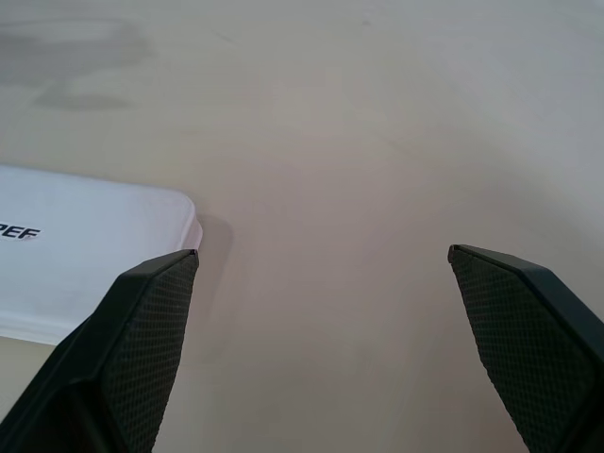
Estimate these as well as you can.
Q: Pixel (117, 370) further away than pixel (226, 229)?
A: no
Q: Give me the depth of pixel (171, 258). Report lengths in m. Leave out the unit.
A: 0.090
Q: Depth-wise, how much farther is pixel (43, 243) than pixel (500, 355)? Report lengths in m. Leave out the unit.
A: 0.094
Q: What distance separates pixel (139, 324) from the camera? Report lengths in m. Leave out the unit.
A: 0.065
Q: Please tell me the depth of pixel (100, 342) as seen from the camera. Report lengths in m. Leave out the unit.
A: 0.059
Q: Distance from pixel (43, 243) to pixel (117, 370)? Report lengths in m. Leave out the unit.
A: 0.145
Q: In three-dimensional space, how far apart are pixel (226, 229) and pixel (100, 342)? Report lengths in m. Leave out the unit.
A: 0.141
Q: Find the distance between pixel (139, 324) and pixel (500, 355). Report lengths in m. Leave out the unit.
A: 0.072
